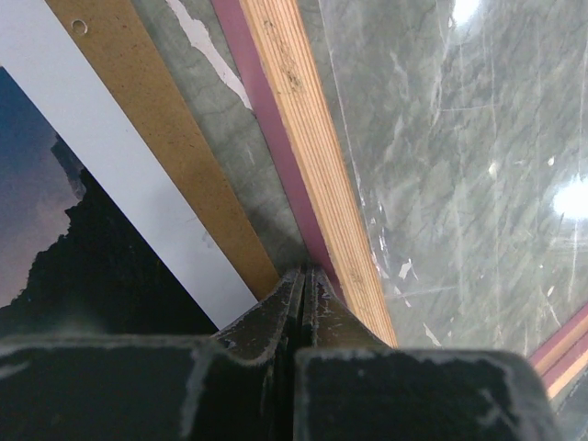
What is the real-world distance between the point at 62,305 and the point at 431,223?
0.15 metres

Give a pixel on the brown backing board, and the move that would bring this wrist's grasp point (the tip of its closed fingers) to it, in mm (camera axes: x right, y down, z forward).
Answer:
[152, 119], offset (-41, -44, -45)

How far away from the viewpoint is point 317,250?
143 mm

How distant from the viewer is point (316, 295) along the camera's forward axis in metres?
0.11

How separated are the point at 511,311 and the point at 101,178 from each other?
0.24 metres

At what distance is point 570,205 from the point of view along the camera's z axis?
0.762 ft

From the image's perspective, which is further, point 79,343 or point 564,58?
point 564,58

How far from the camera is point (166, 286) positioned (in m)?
0.12

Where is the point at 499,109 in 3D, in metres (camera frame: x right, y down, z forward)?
(0.097, -0.052, 0.179)

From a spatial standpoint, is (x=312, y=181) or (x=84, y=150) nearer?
(x=84, y=150)

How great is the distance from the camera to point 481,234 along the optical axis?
0.656 ft

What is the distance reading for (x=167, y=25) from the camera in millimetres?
110

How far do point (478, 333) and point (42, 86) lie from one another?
0.23 metres

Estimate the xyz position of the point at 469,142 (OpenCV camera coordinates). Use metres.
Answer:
(0.080, -0.036, 0.176)

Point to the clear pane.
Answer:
[504, 138]

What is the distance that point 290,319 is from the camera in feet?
0.30

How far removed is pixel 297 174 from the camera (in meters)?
0.13

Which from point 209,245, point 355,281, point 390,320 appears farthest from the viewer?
point 390,320

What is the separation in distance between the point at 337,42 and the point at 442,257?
11.3cm
